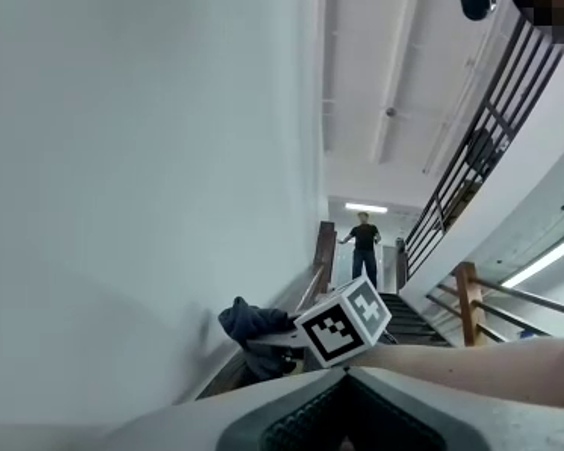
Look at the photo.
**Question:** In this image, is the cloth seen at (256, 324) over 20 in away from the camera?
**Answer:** No

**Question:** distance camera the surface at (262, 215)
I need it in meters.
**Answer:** ~0.571 m

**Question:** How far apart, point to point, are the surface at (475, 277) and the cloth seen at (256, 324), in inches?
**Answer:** ~82.8 in

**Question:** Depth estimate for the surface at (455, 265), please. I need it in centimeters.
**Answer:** ~172.2 cm

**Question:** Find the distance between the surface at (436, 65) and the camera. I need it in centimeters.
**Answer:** ~268.2 cm

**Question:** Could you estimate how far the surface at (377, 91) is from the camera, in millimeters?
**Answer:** ~3435 mm

